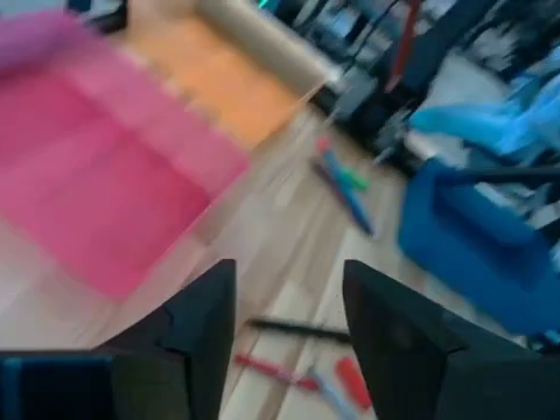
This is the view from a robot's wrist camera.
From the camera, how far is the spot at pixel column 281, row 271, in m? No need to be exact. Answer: Looks like 0.41 m.
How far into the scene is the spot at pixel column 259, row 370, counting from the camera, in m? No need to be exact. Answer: I'd say 0.33 m.
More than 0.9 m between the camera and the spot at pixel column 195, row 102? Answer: nope
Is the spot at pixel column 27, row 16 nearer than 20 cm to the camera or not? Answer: nope
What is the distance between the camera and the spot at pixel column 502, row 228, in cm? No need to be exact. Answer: It's roughly 65 cm from the lens.
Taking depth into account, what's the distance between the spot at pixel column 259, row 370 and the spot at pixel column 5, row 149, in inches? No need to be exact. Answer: Looks like 12 in.
